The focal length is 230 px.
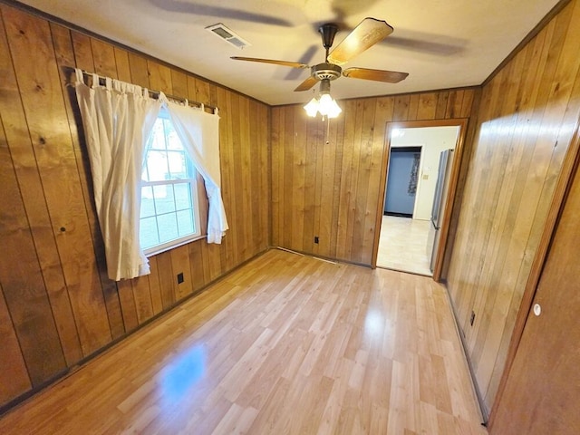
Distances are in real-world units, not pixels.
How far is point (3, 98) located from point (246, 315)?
224 cm

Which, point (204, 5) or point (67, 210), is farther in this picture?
point (67, 210)

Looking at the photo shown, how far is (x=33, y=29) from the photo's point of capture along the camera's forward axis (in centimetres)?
134

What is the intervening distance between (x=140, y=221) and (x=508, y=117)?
301 centimetres

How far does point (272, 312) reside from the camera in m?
2.39

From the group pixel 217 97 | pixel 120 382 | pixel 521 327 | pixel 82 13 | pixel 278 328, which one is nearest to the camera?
pixel 521 327

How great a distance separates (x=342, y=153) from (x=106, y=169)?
105 inches

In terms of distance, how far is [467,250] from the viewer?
7.33ft

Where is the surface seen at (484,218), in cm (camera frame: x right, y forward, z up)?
(157, 188, -1)

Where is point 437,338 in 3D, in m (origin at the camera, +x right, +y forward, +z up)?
(1.30, 2.06, -1.07)

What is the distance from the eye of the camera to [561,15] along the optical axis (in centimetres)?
118

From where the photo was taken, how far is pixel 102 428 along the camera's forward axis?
4.37 feet

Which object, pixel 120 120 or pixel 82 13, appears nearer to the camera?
pixel 82 13

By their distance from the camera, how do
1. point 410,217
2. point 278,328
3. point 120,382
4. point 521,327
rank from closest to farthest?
point 521,327 → point 120,382 → point 278,328 → point 410,217

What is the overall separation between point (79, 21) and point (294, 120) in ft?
8.07

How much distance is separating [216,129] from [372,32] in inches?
74.0

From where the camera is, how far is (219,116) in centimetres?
267

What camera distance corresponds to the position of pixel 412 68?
2.09 meters

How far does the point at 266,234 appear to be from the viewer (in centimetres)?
396

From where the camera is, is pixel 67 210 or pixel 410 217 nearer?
pixel 67 210

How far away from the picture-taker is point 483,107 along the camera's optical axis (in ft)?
7.71

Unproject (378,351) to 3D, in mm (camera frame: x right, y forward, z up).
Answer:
(729, 1925, -1103)

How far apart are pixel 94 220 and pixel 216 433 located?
1.60 metres
